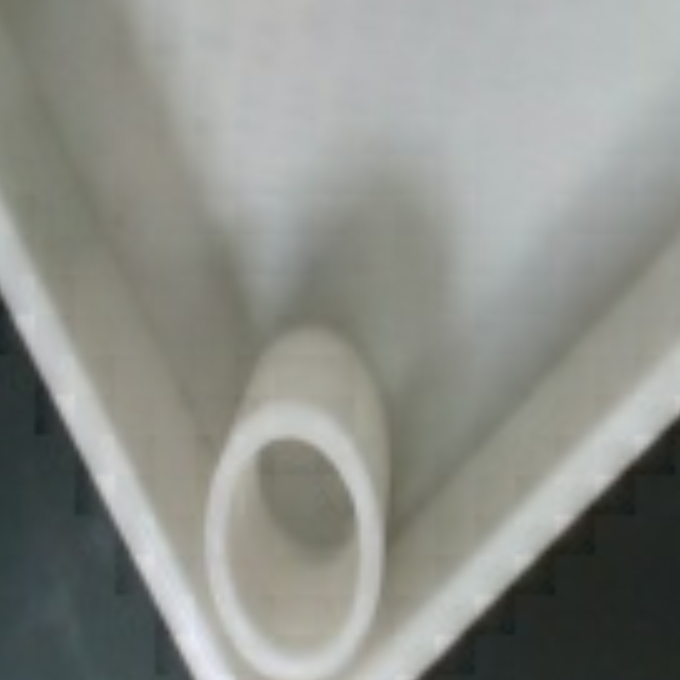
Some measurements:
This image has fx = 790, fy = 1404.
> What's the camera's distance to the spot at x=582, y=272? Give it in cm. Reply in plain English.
The spot at x=582, y=272 appears at a camera distance of 15.6 centimeters.
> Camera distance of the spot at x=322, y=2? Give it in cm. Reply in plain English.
The range from the camera to the spot at x=322, y=2 is 15.4 centimeters.
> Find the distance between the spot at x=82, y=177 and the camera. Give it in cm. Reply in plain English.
The depth of the spot at x=82, y=177 is 16.4 centimeters.
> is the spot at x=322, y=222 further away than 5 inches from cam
Yes.
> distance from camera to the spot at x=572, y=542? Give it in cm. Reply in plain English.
Relative to the camera, the spot at x=572, y=542 sits at a depth of 17.0 centimeters.
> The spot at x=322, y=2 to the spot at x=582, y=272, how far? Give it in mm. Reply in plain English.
Going straight from the spot at x=322, y=2 to the spot at x=582, y=272 covers 59 millimeters.
